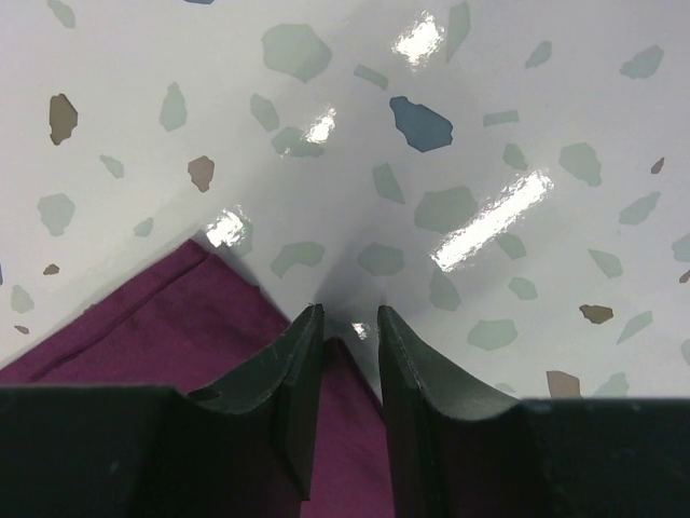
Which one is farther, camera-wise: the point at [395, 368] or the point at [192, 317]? the point at [192, 317]
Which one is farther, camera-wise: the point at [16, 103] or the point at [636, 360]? the point at [636, 360]
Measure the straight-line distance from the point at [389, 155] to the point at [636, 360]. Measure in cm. around 12.0 cm
